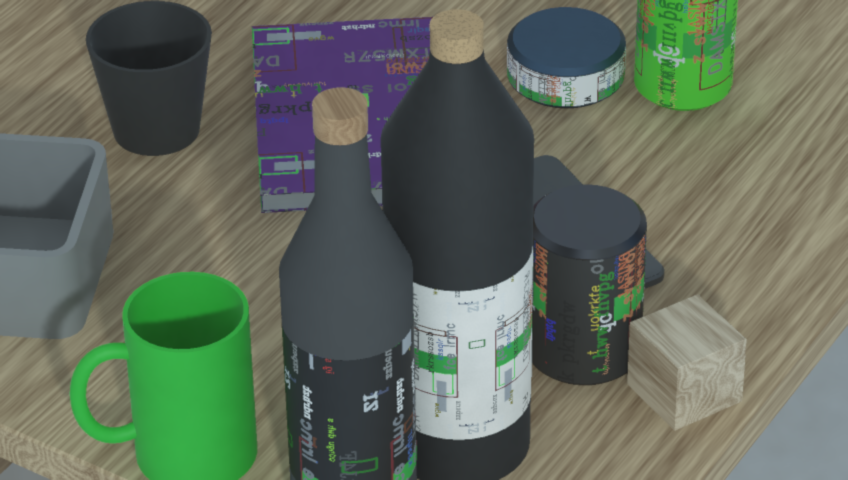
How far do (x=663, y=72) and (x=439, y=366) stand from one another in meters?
0.421

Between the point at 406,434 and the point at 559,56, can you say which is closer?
the point at 406,434

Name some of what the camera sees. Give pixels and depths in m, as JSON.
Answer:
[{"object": "block", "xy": [686, 362], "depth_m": 1.833}, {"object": "can", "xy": [566, 57], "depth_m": 2.118}]

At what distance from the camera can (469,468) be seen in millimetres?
1813

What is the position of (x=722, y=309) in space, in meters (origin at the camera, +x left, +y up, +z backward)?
(-0.195, -0.045, -1.953)

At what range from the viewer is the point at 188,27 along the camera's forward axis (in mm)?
2095

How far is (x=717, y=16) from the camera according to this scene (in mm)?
2074

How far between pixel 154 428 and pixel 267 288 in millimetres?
204

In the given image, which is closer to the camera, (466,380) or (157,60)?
(466,380)

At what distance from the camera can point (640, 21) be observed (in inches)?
82.63

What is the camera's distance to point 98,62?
204.4 cm

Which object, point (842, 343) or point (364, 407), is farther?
point (842, 343)

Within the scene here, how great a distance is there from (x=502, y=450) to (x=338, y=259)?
21.8cm

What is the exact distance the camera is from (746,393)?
1888 millimetres

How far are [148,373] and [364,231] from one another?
0.193m

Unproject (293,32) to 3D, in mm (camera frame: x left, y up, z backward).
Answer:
(95, 151, -2180)

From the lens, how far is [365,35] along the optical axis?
2.176 m

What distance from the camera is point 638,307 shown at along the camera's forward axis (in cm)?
187.6
